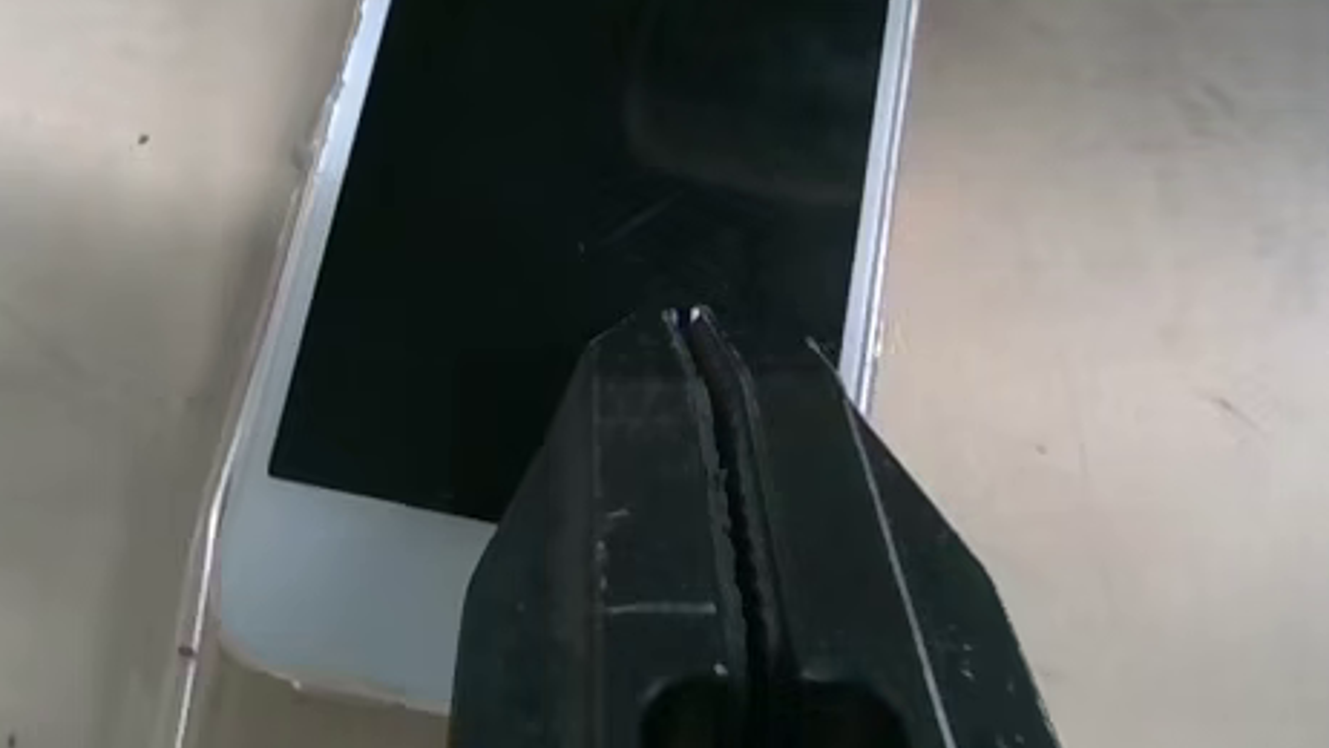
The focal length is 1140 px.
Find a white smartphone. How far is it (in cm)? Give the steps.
Location: (619, 99)
Opposite edges: (333, 92), (881, 249)
Apparent size = sqrt((881 - 333)^2 + (249 - 92)^2) = 570 px
Physical size: about 5.3 cm
Depth = focal length * physical size / apparent size = 1140 * 5.3 / 570 = 10.6 cm
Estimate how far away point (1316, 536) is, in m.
0.12
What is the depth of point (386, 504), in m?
0.09
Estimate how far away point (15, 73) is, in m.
0.12
